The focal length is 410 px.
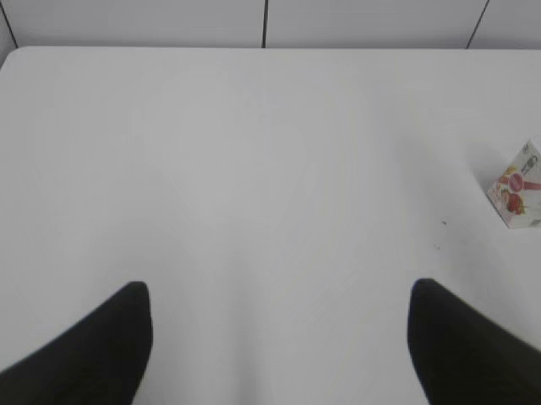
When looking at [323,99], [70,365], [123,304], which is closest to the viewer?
[70,365]

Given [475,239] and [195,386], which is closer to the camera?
[195,386]

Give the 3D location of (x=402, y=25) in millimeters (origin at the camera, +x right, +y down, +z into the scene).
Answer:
(213, -273, 690)

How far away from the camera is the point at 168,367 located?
348 mm

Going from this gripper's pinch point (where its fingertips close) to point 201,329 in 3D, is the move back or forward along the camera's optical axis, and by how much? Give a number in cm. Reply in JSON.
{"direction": "forward", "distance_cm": 25.1}

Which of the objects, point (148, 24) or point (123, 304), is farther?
point (148, 24)

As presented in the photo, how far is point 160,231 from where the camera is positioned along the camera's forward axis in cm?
43.7

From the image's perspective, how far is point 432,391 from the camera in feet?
0.34

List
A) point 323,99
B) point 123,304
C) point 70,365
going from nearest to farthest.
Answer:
point 70,365 < point 123,304 < point 323,99

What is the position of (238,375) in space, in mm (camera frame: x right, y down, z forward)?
(-29, 154, 346)

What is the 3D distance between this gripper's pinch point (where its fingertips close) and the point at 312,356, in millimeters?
267

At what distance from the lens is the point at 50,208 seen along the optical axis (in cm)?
44.7

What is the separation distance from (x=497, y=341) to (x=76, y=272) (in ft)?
1.29

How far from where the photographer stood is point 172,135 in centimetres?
54.1

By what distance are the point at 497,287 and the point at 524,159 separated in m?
0.14

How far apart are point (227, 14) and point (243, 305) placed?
1.535 ft

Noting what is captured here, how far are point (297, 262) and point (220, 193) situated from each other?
12.5cm

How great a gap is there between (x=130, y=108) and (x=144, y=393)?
14.77 inches

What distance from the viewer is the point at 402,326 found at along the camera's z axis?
385 millimetres

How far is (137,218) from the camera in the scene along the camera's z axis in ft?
1.47

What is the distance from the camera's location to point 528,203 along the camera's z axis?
44.3 centimetres

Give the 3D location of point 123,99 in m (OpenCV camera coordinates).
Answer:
(-0.209, -0.127, 0.582)

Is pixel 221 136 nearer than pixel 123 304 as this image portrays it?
No

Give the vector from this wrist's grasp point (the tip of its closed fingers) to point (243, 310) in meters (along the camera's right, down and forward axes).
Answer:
(-0.030, 0.079, 0.266)

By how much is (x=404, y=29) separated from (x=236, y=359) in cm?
59.0

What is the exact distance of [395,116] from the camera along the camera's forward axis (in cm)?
60.5

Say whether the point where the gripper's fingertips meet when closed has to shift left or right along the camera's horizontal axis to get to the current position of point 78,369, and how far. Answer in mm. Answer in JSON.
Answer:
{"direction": "left", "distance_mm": 39}
